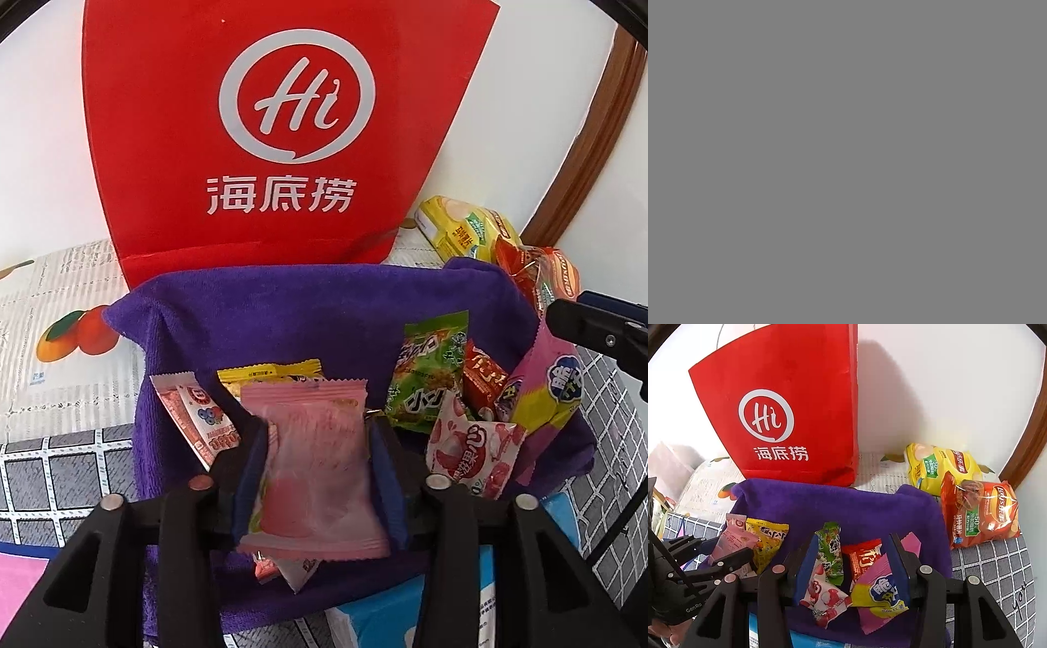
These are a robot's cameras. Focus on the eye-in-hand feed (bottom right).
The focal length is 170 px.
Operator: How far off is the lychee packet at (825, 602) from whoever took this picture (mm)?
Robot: 156 millimetres
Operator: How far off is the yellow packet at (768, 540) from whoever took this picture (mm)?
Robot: 208 millimetres
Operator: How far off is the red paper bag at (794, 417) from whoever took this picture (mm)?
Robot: 187 millimetres
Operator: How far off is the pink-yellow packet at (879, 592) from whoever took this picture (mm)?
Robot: 131 millimetres
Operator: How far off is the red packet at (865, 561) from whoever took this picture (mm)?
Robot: 197 millimetres
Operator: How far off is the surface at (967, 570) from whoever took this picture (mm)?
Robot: 188 millimetres
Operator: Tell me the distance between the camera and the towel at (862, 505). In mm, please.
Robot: 257 millimetres
